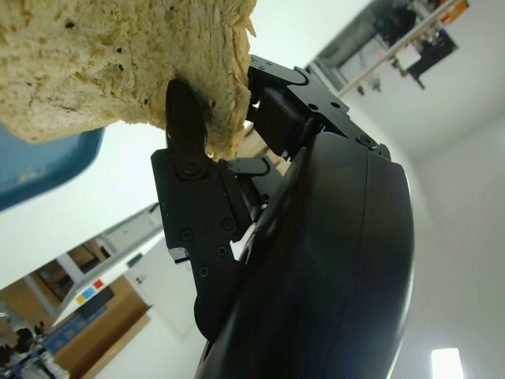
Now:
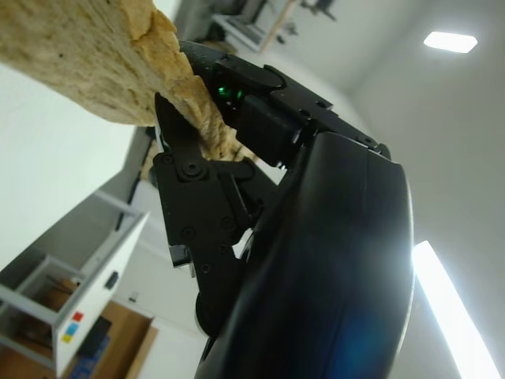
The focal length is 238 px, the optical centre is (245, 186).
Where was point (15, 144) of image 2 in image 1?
[149, 159]
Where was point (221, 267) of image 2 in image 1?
on the gripper
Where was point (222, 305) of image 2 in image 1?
on the gripper
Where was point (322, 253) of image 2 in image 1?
on the gripper
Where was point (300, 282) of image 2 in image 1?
on the gripper
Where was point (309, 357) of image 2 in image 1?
on the gripper
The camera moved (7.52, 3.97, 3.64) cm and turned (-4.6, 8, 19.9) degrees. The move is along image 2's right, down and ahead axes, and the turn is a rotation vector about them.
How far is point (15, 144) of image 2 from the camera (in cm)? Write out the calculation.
Match in image 1: (149, 159)
Lens distortion: too large to triangulate
Depth ≈ 25.5 cm
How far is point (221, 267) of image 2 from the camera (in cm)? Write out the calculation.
Match in image 1: it moves with the camera, so can't triangulate
Depth ≈ 7.1 cm
